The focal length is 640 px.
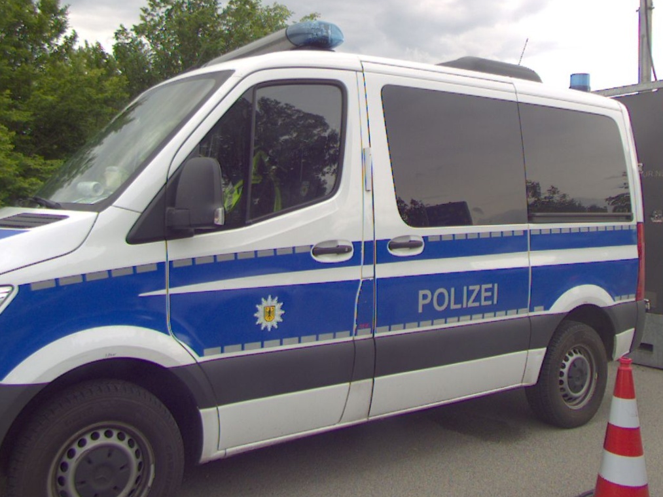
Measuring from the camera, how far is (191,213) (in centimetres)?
471

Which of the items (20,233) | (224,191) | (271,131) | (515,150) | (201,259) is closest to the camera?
(20,233)

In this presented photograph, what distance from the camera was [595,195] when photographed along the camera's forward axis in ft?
15.3

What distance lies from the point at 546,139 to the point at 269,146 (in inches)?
73.7

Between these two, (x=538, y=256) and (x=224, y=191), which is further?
(x=224, y=191)

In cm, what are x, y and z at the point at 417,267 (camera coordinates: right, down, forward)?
(48, 10, 366)

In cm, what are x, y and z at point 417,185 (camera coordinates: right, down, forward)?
(47, -34, 357)

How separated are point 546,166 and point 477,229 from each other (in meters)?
1.00

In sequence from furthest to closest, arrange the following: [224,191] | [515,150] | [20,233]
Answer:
[224,191] > [515,150] > [20,233]

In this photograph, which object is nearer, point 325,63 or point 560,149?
point 325,63

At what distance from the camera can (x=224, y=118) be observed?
15.0ft

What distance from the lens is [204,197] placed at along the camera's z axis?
472 cm

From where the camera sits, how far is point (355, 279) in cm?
341

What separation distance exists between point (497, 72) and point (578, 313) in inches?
71.8

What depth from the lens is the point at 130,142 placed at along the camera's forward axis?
14.8ft

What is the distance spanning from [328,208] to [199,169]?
1.90m

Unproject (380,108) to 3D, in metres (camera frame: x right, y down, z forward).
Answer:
(0.27, -0.75, 3.56)

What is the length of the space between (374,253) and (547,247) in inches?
57.9

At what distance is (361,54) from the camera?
3536 millimetres

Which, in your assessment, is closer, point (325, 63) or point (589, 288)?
point (325, 63)

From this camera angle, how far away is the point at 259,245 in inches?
122

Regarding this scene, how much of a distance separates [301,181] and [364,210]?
1.45 ft

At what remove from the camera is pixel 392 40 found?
3586 mm
